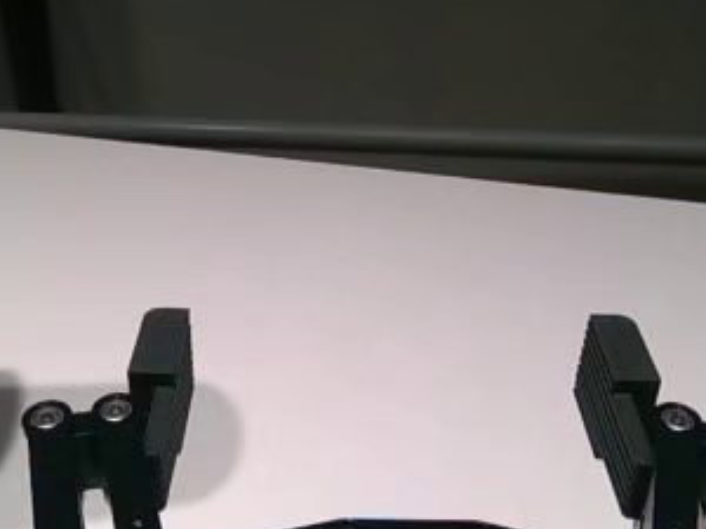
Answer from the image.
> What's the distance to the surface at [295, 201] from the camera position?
0.440 meters
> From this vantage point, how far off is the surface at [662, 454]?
0.146 meters
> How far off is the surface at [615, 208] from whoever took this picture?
0.437 meters
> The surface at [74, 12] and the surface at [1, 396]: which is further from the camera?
the surface at [74, 12]
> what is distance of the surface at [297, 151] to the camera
0.804 meters
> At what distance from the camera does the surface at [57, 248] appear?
0.403 meters
